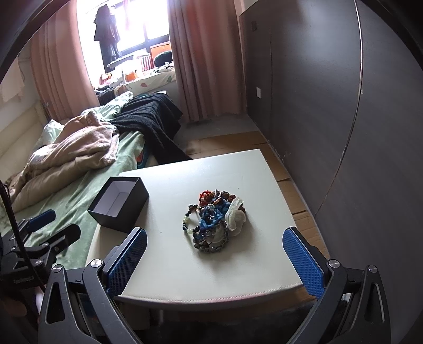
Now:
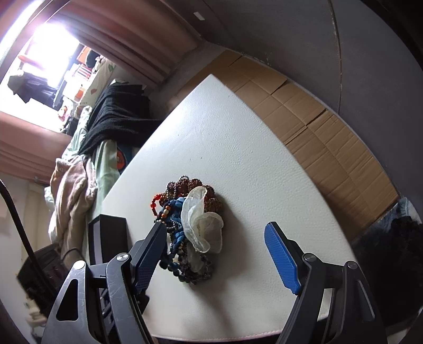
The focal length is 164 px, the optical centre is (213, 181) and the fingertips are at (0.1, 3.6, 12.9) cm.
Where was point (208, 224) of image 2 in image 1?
[238, 216]
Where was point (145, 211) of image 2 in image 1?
[173, 201]
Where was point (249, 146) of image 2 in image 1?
[269, 198]
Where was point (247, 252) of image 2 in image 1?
[251, 241]
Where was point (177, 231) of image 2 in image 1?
[218, 213]
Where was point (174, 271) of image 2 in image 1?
[196, 239]
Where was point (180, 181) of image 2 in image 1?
[223, 192]
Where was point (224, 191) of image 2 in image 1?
[247, 209]
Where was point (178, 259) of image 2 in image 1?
[204, 232]
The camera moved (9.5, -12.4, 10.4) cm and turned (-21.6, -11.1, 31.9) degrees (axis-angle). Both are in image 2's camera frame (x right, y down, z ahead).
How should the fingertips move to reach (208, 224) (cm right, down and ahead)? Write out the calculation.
Same point in image 1: (238, 216)
Lens distortion: small
With the camera's turn undone = (238, 216) rotated by (21.6, 11.1, -31.9) degrees = (269, 128)
Shift in y = 128 − 224 = -96 px
Pixels from centre = 128 − 181 = -53 px
Depth = (focal length × move down − pixels from centre × move ahead) ÷ shift = (164 × (-12.4) − (-53) × 10.4) ÷ (-96) = (-2033.6 − (-551.2)) ÷ (-96) = -1482.4 ÷ (-96) = 15.4 cm
Right of the camera = (x − centre x) × depth ÷ focal length = (208 − 213) × 15.4 ÷ 164 = -0.5 cm
Down from the camera = (y − centre y) × depth ÷ focal length = (224 − 181) × 15.4 ÷ 164 = 4.0 cm
From the fingertips = (right, down, depth) − fingertips = (-0.5, 4.0, 15.4) − (0.1, 3.6, 12.9) = (-0.6, 0.4, 2.5) cm
Between the fingers? no
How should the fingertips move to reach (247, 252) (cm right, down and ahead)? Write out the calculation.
Same point in image 1: (251, 241)
Lens distortion: small
With the camera's turn undone = (251, 241) rotated by (21.6, 11.1, -31.9) degrees = (294, 143)
Shift in y = 143 − 252 = -109 px
Pixels from centre = 143 − 181 = -38 px
Depth = (focal length × move down − pixels from centre × move ahead) ÷ shift = (164 × (-12.4) − (-38) × 10.4) ÷ (-109) = (-2033.6 − (-395.2)) ÷ (-109) = -1638.4 ÷ (-109) = 15.0 cm
Right of the camera ≈ 3.3 cm
Down from the camera ≈ 7.0 cm
From the fingertips = (right, down, depth) − fingertips = (3.3, 7.0, 15.0) − (0.1, 3.6, 12.9) = (3.2, 3.4, 2.1) cm
Between the fingers? no
